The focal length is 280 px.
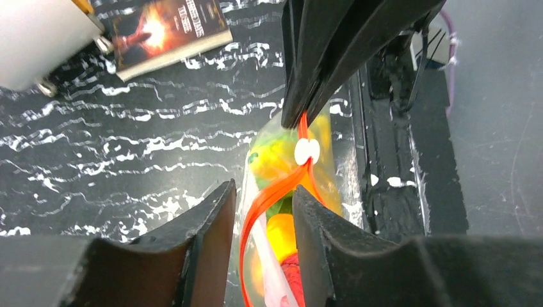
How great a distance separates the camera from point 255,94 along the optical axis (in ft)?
1.470

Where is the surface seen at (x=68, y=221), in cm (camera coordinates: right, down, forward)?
(-30.1, 10.0, 41.6)

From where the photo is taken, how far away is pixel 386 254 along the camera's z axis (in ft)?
0.134

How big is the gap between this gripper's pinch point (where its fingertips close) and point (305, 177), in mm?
31

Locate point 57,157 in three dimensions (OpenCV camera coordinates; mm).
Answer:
(-345, 3, 453)

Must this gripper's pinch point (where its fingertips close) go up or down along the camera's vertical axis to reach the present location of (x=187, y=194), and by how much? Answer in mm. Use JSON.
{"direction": "down", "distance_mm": 37}

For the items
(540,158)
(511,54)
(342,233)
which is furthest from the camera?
(511,54)

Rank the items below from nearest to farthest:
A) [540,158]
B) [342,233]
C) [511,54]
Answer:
[342,233]
[540,158]
[511,54]

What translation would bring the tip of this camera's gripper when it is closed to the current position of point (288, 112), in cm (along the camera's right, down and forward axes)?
(1.6, -4.7, 3.0)

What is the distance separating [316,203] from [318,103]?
0.252 ft

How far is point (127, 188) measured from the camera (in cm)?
42.2

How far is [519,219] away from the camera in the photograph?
13.85 inches

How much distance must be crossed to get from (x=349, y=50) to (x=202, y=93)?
14.06 inches

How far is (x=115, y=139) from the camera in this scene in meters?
0.451

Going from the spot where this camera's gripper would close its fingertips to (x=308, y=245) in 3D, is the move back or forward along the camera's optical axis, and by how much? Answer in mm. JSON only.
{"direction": "back", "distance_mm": 50}

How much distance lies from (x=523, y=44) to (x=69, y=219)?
75.0 centimetres

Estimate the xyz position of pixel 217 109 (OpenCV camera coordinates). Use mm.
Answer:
(-79, -75, 447)

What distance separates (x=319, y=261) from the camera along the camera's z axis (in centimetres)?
7.9

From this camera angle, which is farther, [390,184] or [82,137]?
[82,137]

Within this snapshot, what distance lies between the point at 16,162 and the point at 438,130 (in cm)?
67.2

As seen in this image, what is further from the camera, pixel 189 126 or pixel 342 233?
pixel 189 126

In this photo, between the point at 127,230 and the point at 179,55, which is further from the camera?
the point at 179,55

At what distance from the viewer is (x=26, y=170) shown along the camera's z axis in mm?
452

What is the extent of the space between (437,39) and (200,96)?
39.4 cm

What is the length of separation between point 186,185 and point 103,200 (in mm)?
132

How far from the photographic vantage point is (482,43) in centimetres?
43.3

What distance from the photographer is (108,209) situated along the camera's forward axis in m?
0.416
